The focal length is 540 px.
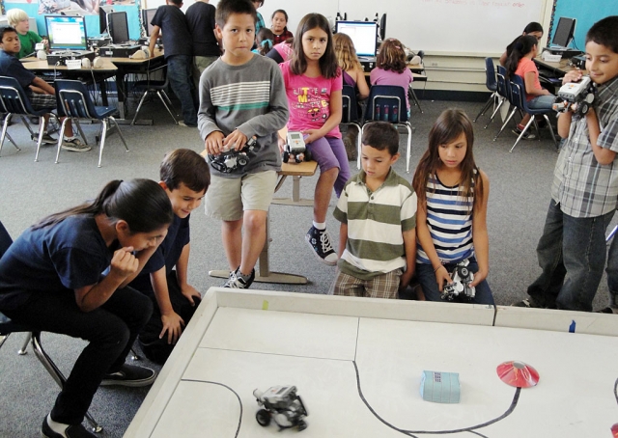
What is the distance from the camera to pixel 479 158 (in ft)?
14.8

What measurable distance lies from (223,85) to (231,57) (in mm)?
110

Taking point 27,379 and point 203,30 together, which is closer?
point 27,379

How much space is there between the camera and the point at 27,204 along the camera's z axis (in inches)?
134

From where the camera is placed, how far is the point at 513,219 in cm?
330

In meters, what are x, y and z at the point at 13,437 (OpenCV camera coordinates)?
(-0.90, 0.67, 1.64)

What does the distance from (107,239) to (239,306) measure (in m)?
0.40

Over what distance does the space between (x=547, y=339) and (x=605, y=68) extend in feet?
3.07

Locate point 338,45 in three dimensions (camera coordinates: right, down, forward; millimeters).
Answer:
(222, -1308, 4059)

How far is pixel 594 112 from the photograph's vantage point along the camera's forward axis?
1.84 metres

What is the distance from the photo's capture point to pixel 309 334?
4.60 feet

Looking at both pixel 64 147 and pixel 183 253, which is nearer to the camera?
pixel 183 253

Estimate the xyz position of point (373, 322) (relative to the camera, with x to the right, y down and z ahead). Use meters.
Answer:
(0.17, 0.28, 1.45)

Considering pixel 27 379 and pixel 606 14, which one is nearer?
pixel 27 379

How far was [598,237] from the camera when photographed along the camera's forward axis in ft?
6.39

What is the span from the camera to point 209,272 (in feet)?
8.59

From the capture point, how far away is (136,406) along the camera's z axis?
1.77 m

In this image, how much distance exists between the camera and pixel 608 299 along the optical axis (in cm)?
244

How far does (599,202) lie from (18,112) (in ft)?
13.4

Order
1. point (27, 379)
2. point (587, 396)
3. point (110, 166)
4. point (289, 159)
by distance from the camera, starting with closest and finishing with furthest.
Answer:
point (587, 396), point (27, 379), point (289, 159), point (110, 166)

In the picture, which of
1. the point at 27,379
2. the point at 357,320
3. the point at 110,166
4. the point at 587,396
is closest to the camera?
the point at 587,396

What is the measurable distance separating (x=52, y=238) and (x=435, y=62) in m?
5.98

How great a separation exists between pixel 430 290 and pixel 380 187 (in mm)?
413
